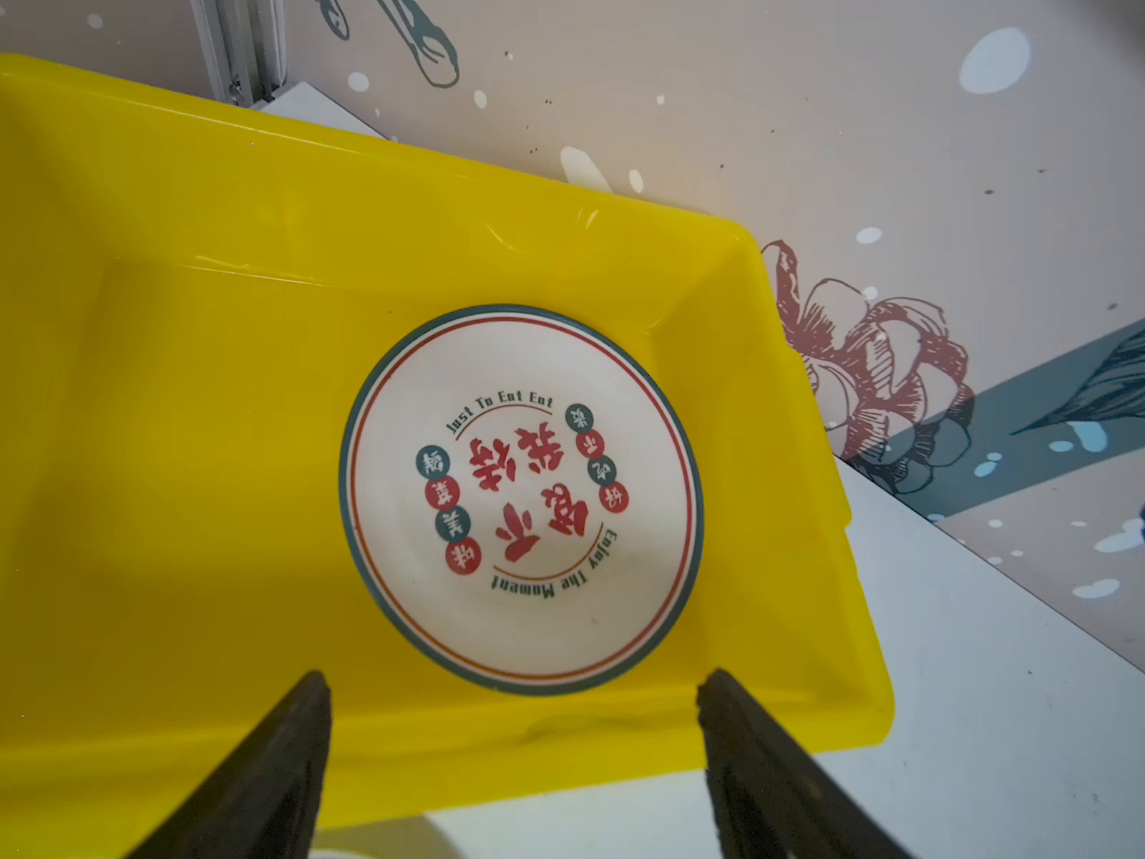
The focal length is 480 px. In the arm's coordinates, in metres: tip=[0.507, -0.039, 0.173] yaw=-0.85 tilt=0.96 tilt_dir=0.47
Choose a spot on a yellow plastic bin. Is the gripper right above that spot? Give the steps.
Yellow plastic bin: pixel (127, 445)
Where the gripper would land: (407, 679)
Offset right in the image ≈ -0.136 m
Offset up in the image ≈ 0.092 m
Image right, in the arm's axes = (cos(yaw), sin(yaw)) = (cos(-0.85), sin(-0.85)) = (0.660, -0.751)
Image up, in the arm's axes = (-sin(yaw), cos(yaw)) = (0.751, 0.660)
Move = offset right × image right + offset up × image up = -0.136 × (0.660, -0.751) + 0.092 × (0.751, 0.660) = (-0.021, 0.163) m
Goal = tip + move = (0.507, -0.039) + (-0.021, 0.163) = (0.486, 0.124) m
Length of the move = √((-0.021)² + 0.163²) = 0.164 m
Lined up (within 0.02 m)? 0.164 ≥ 0.02, so no
